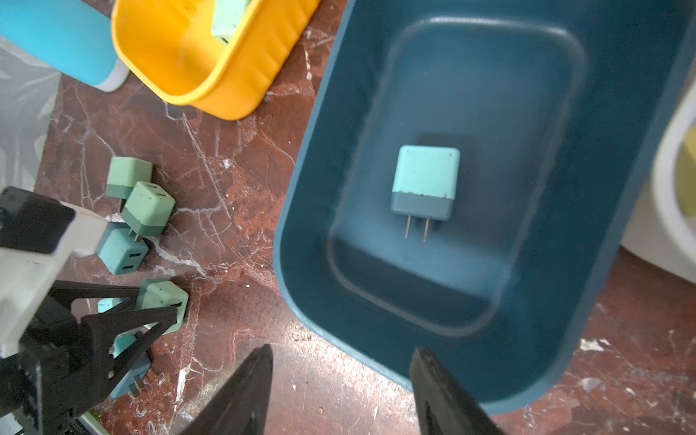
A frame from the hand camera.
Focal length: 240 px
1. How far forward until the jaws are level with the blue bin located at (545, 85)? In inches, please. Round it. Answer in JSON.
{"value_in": 5}
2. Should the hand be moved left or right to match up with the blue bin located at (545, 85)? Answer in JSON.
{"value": "right"}
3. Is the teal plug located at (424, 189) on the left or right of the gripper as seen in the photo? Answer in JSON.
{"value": "right"}
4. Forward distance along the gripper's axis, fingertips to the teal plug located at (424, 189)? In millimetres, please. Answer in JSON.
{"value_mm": 96}
